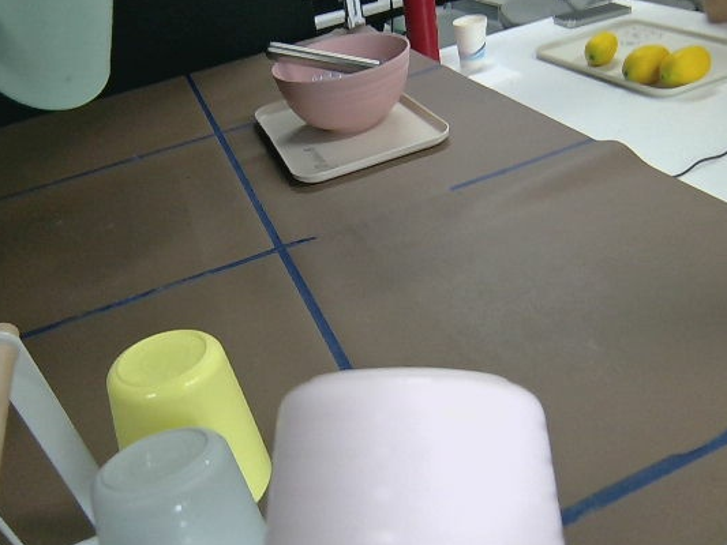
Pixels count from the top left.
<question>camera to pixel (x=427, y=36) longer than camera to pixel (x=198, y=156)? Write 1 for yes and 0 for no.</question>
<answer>1</answer>
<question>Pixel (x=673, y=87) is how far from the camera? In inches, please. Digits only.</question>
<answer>42.4</answer>
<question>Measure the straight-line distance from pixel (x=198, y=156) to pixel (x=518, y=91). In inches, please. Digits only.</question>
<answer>24.4</answer>
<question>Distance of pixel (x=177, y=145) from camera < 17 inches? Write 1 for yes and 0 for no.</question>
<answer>0</answer>
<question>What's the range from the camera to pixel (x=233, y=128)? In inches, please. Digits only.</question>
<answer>39.6</answer>
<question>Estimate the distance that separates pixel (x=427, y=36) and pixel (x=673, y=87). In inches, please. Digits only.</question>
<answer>18.5</answer>
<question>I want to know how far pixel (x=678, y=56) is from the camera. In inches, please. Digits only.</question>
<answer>41.8</answer>
